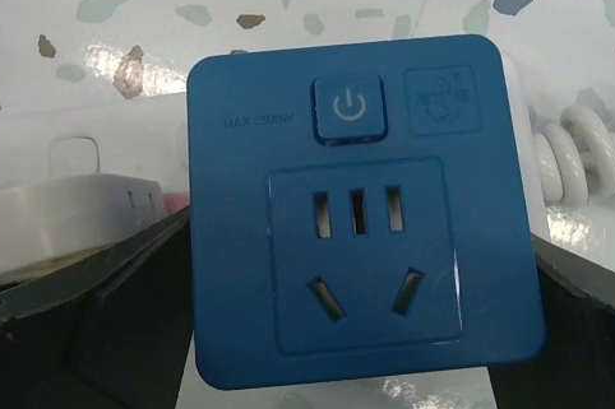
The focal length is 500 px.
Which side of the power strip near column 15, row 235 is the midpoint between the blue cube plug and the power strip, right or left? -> right
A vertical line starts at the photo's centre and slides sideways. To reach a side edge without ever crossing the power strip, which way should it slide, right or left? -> right
